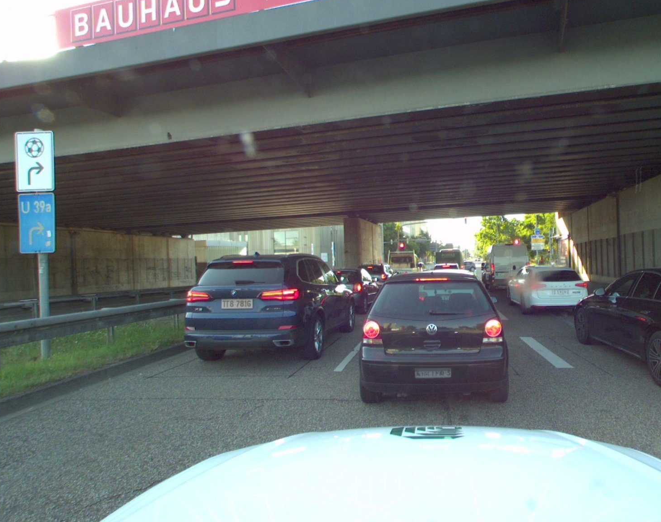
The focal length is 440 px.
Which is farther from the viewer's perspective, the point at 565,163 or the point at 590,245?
the point at 590,245

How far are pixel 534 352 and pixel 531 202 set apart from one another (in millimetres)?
21961

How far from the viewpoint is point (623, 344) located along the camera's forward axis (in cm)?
571

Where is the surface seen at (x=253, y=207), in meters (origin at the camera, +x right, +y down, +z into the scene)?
(-4.05, -3.02, 26.17)

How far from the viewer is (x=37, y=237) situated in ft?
106

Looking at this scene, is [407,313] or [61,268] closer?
[407,313]

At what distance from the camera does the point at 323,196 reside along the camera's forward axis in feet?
74.8

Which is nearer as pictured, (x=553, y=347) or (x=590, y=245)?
(x=553, y=347)

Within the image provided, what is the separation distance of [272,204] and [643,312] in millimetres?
21861

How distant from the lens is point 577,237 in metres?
26.6

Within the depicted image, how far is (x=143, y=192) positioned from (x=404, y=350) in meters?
19.8

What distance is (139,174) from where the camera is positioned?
1755 centimetres

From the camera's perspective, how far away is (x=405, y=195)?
75.2 ft

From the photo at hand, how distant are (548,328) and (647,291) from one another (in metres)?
4.41

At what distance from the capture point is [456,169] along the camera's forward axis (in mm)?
16524

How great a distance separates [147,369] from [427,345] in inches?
193

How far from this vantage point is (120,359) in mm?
7505

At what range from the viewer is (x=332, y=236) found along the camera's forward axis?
7687cm

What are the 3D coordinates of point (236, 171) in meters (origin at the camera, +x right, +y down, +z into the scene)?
(-3.23, -3.21, 17.03)

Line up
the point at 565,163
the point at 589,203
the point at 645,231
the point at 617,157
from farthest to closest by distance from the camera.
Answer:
1. the point at 589,203
2. the point at 645,231
3. the point at 565,163
4. the point at 617,157

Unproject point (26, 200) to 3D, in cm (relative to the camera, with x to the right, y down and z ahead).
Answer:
(-1343, -271, 2334)

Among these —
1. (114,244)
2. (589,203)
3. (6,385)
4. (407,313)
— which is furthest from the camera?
(114,244)

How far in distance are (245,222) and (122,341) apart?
28.5 metres
